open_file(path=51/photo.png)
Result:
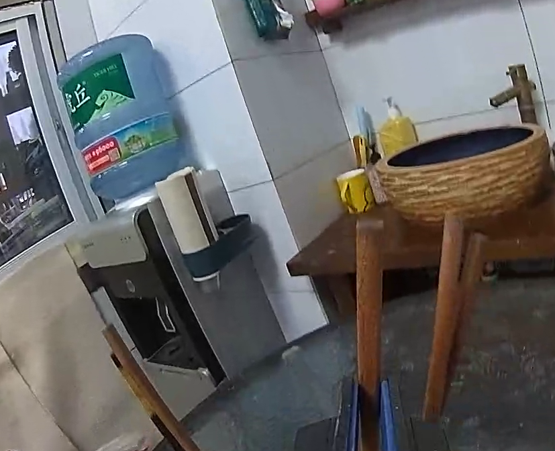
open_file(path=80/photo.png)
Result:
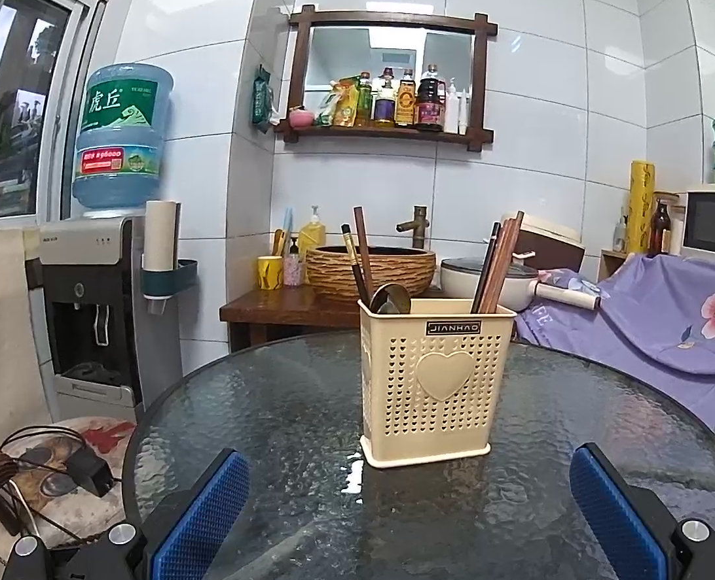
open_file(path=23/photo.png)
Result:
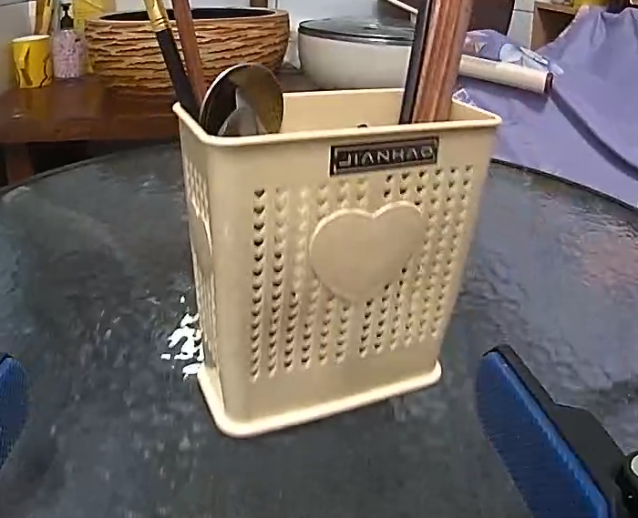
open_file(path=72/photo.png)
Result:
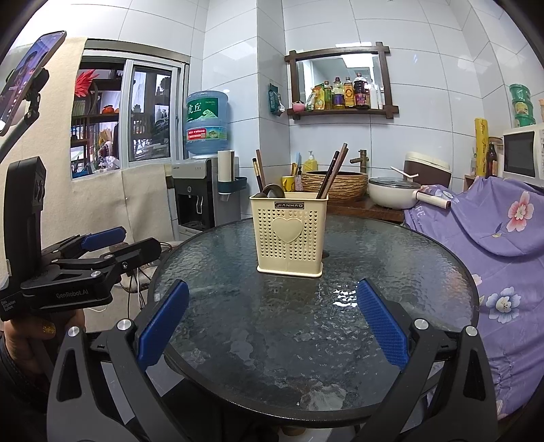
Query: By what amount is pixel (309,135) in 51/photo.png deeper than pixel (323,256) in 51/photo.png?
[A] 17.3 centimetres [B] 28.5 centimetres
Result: A
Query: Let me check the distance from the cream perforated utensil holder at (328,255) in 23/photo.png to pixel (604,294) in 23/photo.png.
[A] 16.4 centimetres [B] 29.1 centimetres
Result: B
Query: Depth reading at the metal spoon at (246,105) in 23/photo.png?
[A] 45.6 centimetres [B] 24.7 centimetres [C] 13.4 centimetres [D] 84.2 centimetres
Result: B
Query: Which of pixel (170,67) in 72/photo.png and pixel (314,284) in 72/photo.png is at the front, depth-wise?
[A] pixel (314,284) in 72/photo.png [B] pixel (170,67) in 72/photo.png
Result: A
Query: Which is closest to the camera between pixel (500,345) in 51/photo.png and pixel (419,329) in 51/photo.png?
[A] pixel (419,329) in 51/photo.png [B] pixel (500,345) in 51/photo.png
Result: B
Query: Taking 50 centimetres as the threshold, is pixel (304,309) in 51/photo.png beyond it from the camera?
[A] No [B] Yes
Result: B
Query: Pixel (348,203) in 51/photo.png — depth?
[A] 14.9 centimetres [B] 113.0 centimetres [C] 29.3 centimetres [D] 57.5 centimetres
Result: B
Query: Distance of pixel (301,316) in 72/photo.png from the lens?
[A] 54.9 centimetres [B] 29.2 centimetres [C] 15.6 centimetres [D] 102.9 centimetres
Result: B
